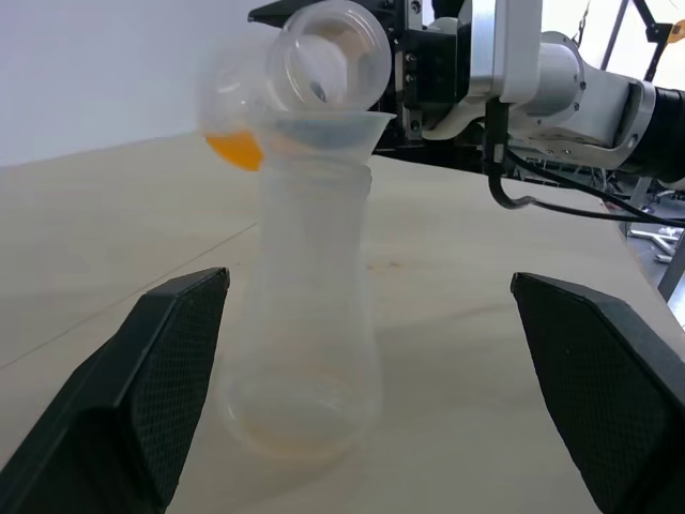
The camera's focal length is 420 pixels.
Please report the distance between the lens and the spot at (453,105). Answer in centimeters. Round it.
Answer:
21 cm
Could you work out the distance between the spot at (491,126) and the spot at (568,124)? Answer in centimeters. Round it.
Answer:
10 cm
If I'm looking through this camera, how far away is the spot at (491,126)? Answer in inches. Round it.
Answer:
8 in
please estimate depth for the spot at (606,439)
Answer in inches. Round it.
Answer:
3 in
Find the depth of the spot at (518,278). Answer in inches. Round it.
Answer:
4 in
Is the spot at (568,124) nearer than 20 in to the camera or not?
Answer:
Yep
